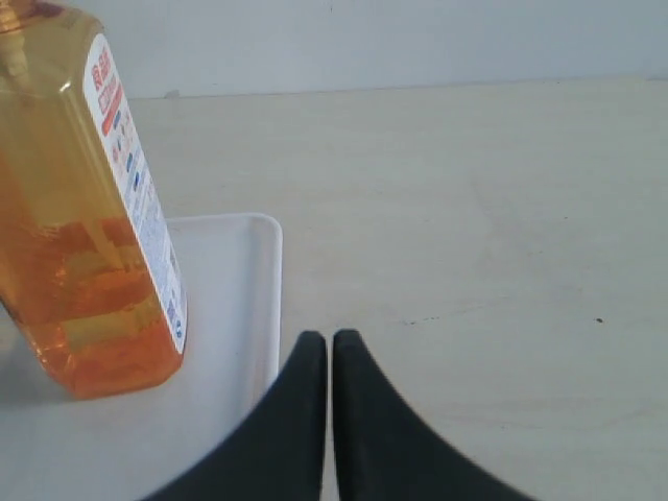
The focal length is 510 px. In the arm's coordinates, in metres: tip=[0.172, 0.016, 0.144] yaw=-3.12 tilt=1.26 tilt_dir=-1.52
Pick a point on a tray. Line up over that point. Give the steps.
Tray: at (117, 448)
Going straight down, the gripper lands: below the image
Offset right in the image ~ -0.125 m
Offset up in the image ~ 0.076 m
Image right, in the arm's axes = (cos(yaw), sin(yaw)) = (cos(-3.12), sin(-3.12)) = (-1.000, -0.022)
Image up, in the arm's axes = (-sin(yaw), cos(yaw)) = (0.022, -1.000)
Move = offset right * image right + offset up * image up = -0.125 * (-1.000, -0.022) + 0.076 * (0.022, -1.000) = (0.127, -0.073) m
New position = tip + move = (0.172, 0.016) + (0.127, -0.073) = (0.299, -0.057) m
Length of the move = sqrt(0.127**2 + (-0.073)**2) = 0.146 m
Lined up to begin with (within 0.02 m)? 0.146 >= 0.02, so no
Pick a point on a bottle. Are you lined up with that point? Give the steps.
Bottle: at (94, 294)
Going straight down, the gripper lands: below the image
Offset right in the image ~ -0.124 m
Offset up in the image ~ 0.111 m
Image right, in the arm's axes = (cos(yaw), sin(yaw)) = (cos(-3.12), sin(-3.12)) = (-1.000, -0.022)
Image up, in the arm's axes = (-sin(yaw), cos(yaw)) = (0.022, -1.000)
Move = offset right * image right + offset up * image up = -0.124 * (-1.000, -0.022) + 0.111 * (0.022, -1.000) = (0.126, -0.108) m
New position = tip + move = (0.172, 0.016) + (0.126, -0.108) = (0.298, -0.092) m
Length of the move = sqrt(0.126**2 + (-0.108)**2) = 0.166 m
Lined up (within 0.02 m)? 0.166 >= 0.02, so no
